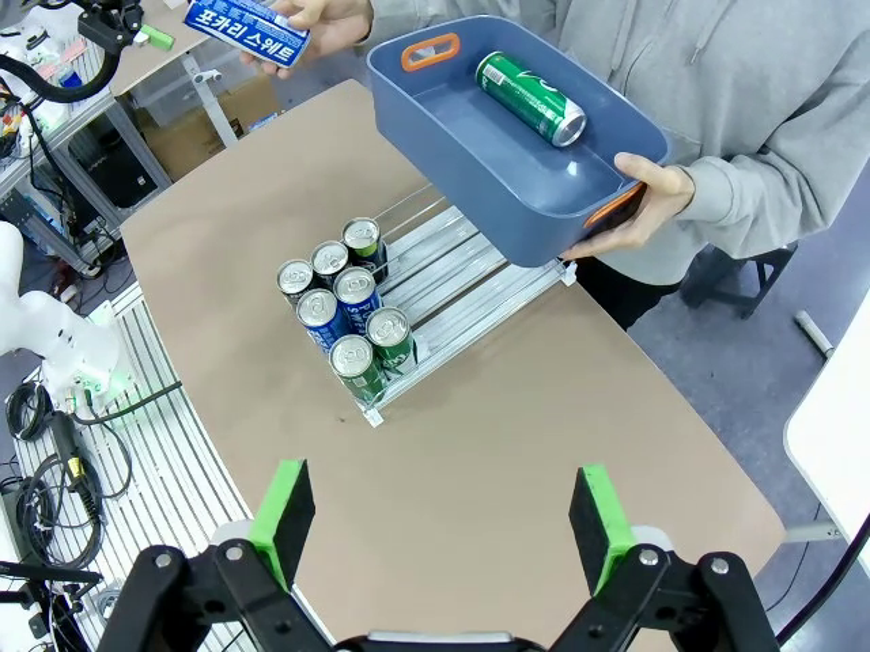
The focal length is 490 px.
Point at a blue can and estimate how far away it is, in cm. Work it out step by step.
Position in the image: (355, 288)
Edges: (343, 307), (377, 292)
Size in pixels = sqrt((377 - 343)^2 + (307 - 292)^2) = 37 px
True size ≈ 4.5 cm
Distance = focal length * true size / size in pixels = 490 * 4.5 / 37 = 59.6 cm
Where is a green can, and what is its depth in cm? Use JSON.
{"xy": [533, 101], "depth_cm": 47.3}
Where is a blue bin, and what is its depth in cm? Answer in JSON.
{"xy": [548, 216], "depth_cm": 37.3}
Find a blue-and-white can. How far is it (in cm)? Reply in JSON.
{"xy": [249, 26], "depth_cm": 39.8}
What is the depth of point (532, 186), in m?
0.483
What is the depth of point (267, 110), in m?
1.900
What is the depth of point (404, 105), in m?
0.428
